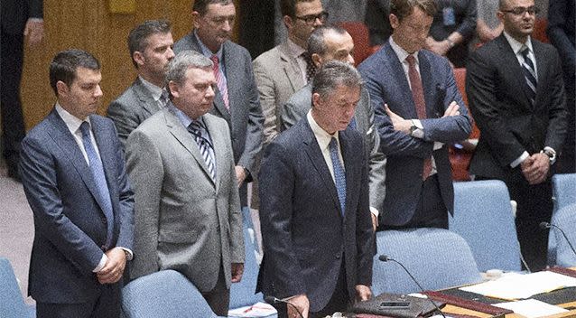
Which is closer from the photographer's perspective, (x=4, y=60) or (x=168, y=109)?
(x=168, y=109)

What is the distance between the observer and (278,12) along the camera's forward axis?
733 inches

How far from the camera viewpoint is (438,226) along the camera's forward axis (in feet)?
41.1

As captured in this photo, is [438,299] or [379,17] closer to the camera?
[438,299]

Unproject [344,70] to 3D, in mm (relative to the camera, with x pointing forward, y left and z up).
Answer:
(9914, -219, 345)

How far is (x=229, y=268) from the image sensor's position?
417 inches

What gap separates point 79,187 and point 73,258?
0.30m

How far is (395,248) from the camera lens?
36.3ft

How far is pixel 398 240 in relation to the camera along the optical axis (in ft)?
36.6

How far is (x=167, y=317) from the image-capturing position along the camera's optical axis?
917 cm

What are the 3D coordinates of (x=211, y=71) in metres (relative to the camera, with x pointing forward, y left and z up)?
(10.56, 0.31, 0.36)

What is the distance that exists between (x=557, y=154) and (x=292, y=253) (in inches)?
178

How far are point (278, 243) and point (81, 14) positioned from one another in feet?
26.4

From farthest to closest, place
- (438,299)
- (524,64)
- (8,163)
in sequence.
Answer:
(8,163) → (524,64) → (438,299)

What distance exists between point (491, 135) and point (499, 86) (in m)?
0.29

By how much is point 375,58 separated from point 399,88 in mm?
200

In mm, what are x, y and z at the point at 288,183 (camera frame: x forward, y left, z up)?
(9805, -2, -95)

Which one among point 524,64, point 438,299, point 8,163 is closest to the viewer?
point 438,299

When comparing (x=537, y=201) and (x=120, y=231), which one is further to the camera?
(x=537, y=201)

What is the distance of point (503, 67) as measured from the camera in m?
13.7

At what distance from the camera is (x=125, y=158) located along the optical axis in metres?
10.5

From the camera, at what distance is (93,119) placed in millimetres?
10164

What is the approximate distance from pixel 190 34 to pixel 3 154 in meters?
5.10
